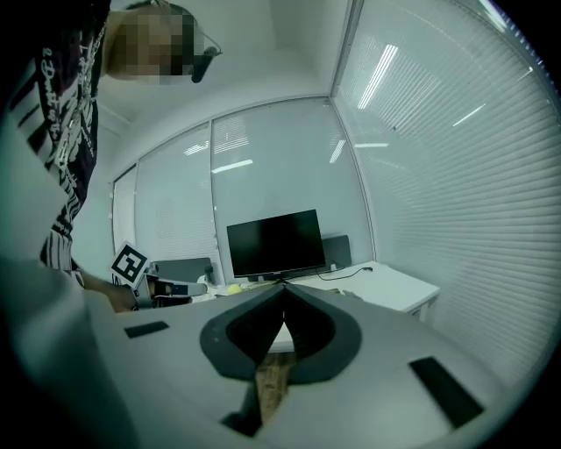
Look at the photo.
- Need depth of the spot at (x=282, y=134) from the camera.
A) 641 mm
B) 1743 mm
C) 1057 mm
- C
- Looking at this photo, what's the depth of the spot at (x=264, y=140)?
A) 1067 mm
B) 2022 mm
- A
- Next, the distance between the spot at (x=238, y=197) and the spot at (x=269, y=178).
A) 128 mm
B) 299 mm
C) 195 mm
- B
